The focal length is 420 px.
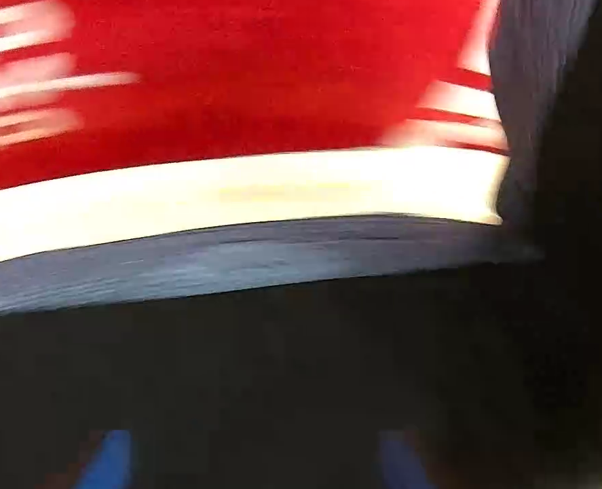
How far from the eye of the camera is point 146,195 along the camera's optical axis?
22.7 cm

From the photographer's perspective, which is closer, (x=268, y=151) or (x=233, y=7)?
(x=233, y=7)

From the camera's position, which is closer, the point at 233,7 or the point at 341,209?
the point at 233,7

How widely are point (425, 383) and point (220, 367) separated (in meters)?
0.100

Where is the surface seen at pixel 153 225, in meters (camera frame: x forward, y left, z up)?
(0.218, 0.080, 0.012)

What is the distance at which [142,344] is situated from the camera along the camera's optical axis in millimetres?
178

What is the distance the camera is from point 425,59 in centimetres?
21.4

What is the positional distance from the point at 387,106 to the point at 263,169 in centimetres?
8.3

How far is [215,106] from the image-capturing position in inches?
8.37

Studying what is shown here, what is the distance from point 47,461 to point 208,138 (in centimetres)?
18.5

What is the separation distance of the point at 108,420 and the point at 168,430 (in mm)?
28

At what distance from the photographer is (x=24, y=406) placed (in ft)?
0.487

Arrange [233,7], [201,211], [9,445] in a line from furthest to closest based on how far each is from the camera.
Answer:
[201,211] → [233,7] → [9,445]

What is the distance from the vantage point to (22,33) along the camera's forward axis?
6.00 inches

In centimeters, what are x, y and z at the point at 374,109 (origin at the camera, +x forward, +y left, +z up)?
(23.6, -4.4, 8.0)

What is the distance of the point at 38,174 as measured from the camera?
0.212 meters

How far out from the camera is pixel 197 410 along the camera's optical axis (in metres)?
0.166

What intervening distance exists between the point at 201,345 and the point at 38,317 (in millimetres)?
84

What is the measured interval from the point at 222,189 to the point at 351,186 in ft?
0.255

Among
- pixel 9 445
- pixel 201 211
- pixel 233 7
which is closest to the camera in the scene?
pixel 9 445

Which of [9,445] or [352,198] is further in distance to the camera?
[352,198]

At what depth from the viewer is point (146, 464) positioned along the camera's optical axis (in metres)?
0.148

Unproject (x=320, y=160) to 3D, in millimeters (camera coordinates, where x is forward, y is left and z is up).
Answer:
(266, -13, 54)
